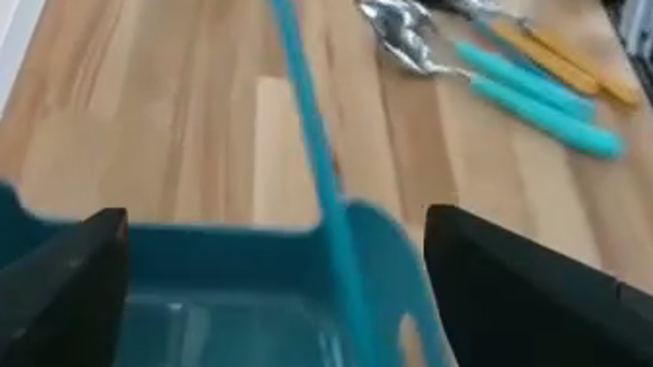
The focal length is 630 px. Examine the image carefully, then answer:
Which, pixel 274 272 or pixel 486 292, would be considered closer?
pixel 486 292

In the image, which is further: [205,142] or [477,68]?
[477,68]

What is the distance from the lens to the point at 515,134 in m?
0.469

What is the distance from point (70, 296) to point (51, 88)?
333mm

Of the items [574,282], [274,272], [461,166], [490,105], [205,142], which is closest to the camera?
[574,282]

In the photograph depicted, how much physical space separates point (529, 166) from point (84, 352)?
1.350 ft

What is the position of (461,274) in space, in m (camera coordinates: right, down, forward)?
(0.019, 0.013, 0.099)

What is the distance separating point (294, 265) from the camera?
31.8cm

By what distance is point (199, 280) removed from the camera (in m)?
0.317

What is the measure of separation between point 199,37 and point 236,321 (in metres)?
0.206

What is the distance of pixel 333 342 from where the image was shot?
1.074ft

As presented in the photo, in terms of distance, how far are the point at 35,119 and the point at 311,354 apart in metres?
0.206

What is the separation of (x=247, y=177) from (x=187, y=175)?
0.119ft

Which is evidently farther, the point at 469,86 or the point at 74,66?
the point at 469,86

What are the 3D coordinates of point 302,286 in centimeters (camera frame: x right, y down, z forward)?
(-1.4, 5.2, 32.9)

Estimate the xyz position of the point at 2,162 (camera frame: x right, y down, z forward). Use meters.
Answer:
(-0.181, -0.011, 0.330)

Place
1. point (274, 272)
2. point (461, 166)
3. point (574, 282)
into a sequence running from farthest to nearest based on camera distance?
1. point (461, 166)
2. point (274, 272)
3. point (574, 282)

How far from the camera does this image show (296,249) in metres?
0.310

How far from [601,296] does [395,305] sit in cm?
21.8

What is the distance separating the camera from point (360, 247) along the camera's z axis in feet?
0.985

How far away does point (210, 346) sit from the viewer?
31.2cm

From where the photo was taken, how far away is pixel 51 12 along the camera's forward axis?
0.399 m

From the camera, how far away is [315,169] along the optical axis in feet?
1.270
